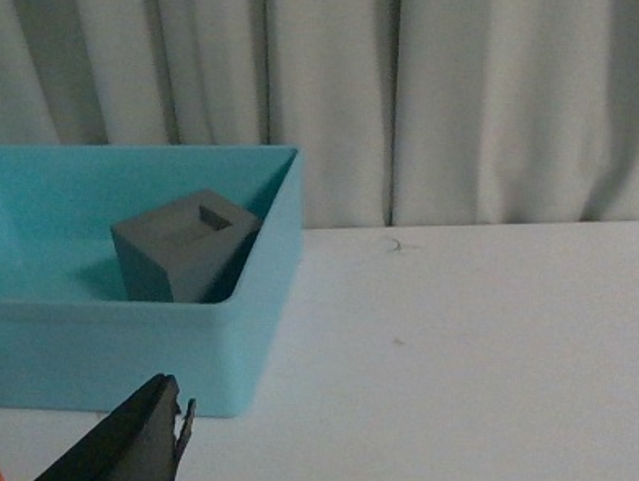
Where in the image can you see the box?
(53,350)

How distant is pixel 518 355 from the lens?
0.487 m

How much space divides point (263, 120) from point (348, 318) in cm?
20.2

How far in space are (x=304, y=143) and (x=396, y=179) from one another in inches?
3.73

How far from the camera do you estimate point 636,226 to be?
63.1 cm

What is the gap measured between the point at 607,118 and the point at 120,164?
0.452 m

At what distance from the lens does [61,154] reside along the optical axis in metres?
0.611

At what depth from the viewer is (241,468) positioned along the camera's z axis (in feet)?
1.369

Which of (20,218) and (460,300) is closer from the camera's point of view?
(460,300)

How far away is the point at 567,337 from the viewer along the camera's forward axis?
500 mm

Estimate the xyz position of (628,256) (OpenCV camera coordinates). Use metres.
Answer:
(0.289, 0.015, 0.590)

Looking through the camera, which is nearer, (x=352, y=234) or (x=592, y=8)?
(x=592, y=8)

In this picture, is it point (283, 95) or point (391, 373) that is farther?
point (283, 95)

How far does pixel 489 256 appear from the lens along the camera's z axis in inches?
23.75

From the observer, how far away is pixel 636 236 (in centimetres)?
61.7

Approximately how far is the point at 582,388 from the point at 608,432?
41 millimetres

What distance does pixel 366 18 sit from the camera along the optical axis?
545 millimetres

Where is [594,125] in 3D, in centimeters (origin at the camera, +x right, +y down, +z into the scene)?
(25.7, -10.8, 59.1)
